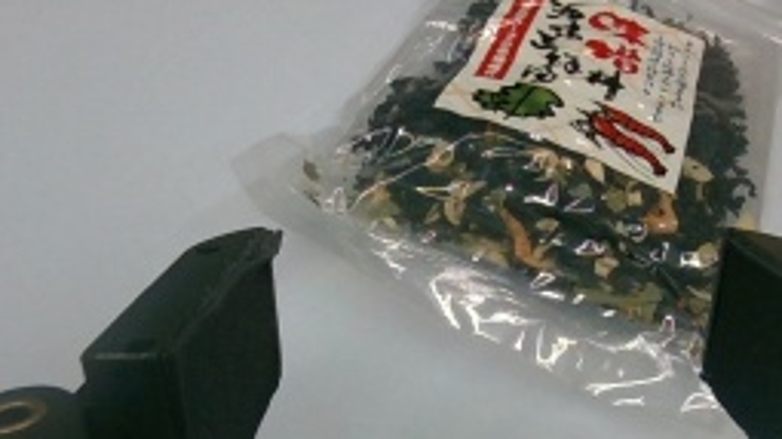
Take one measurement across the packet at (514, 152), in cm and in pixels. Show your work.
Physical size ≈ 17.1 cm
Edge pixels: (352, 102), (751, 225)
Size in pixels = √((751 − 352)² + (225 − 102)²) = 418 px
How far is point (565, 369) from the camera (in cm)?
22.6
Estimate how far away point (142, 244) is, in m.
0.243
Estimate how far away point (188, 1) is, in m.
0.327
